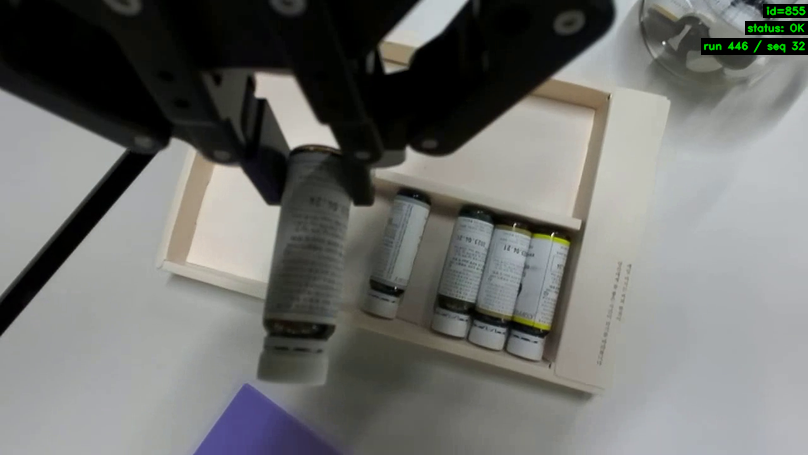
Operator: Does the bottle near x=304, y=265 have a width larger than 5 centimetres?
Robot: No.
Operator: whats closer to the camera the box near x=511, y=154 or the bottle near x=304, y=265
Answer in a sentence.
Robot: Between the box near x=511, y=154 and the bottle near x=304, y=265, the one more in the foreground is the bottle.
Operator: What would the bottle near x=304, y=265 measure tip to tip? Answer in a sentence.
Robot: The overall length of the bottle near x=304, y=265 works out to 8.0 centimetres.
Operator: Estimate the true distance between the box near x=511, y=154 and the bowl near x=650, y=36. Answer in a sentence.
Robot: Between the box near x=511, y=154 and the bowl near x=650, y=36, the distance is 12.2 centimetres.
